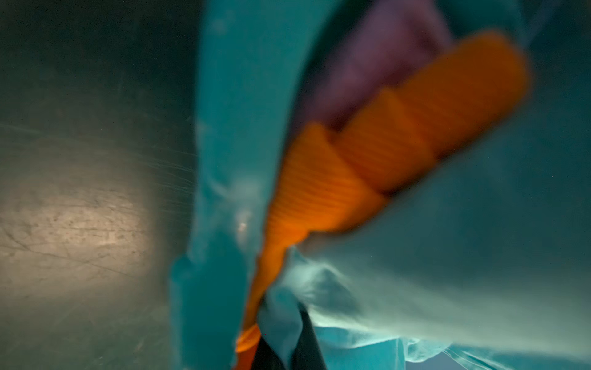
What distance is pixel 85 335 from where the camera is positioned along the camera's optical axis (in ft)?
0.419

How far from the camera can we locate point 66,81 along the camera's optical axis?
0.270 ft

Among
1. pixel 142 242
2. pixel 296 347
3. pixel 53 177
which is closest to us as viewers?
pixel 296 347

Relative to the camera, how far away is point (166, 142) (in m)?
0.110

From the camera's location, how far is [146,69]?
93 mm

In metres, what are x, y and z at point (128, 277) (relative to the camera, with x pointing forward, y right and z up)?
(0.129, -0.102, -0.051)

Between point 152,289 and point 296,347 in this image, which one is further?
point 152,289

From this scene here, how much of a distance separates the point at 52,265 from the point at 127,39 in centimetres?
11.1

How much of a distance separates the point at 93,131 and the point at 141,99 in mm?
24

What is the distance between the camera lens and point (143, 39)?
8.9 centimetres

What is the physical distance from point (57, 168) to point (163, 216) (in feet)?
0.161

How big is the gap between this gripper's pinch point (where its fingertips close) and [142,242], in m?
0.099

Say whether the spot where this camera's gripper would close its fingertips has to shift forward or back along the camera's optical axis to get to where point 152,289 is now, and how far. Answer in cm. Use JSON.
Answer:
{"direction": "forward", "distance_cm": 4.5}

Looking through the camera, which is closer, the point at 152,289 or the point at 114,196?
the point at 114,196

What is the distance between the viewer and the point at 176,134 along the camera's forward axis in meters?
0.111

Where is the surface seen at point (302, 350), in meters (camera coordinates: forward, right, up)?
(0.067, 0.003, -0.049)

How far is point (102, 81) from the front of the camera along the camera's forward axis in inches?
3.45

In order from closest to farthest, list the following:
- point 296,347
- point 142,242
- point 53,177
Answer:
point 296,347 → point 53,177 → point 142,242

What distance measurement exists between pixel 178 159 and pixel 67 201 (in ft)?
0.169

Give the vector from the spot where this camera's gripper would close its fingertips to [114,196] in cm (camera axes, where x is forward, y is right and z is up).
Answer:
(1.2, -9.3, 4.7)

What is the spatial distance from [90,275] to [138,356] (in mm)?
83

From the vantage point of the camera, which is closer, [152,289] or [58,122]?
[58,122]

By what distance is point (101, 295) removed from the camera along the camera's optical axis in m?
0.124

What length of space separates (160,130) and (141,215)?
4.8 centimetres

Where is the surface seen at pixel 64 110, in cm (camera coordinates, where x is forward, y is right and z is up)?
(8.5, -9.5, 3.1)

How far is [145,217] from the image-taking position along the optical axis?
0.396 feet
